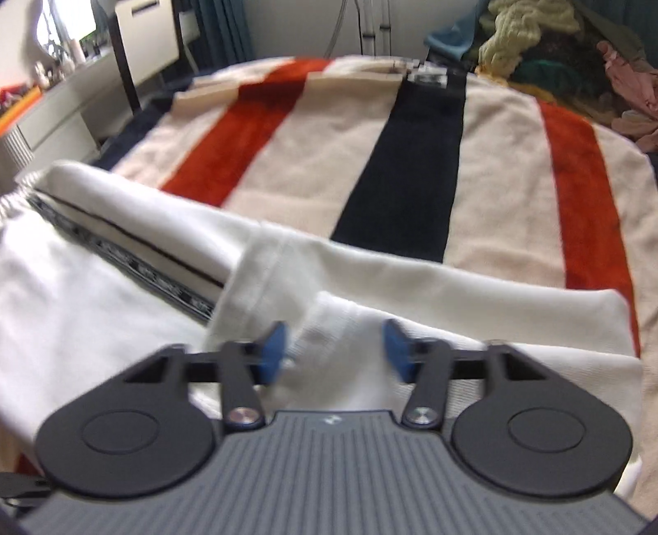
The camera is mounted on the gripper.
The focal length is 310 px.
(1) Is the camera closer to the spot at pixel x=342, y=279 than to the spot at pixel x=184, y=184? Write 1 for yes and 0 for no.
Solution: 1
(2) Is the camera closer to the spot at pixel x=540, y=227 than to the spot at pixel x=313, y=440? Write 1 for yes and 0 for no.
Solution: 0
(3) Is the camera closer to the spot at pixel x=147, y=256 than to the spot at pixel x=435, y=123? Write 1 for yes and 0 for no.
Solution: 1
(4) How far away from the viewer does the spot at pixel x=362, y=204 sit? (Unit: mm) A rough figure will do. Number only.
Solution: 267
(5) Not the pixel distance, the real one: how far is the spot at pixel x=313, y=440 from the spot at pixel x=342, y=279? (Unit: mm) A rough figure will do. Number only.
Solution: 153
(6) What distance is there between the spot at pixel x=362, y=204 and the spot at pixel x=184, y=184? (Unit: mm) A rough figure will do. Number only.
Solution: 193
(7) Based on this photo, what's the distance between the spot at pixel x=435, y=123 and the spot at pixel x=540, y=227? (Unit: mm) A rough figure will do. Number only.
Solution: 176
